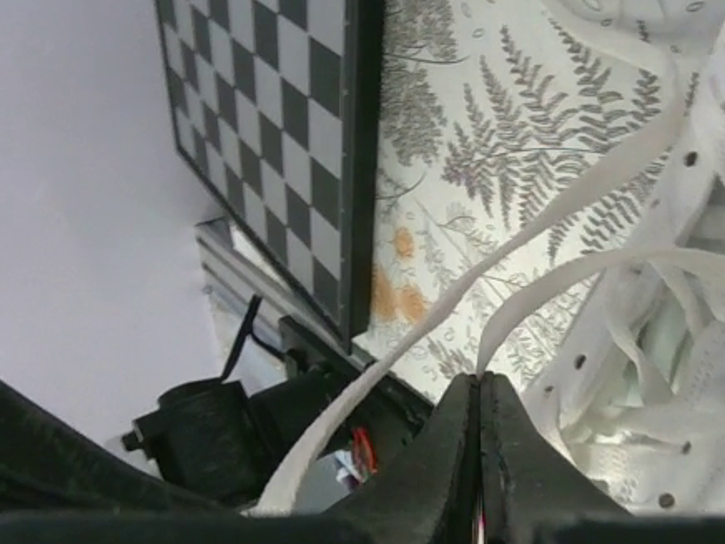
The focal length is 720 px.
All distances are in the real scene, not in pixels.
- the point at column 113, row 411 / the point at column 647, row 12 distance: 72 centimeters.
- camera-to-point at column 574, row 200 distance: 27 centimeters.
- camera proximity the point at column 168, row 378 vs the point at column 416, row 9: The point at column 416, row 9.
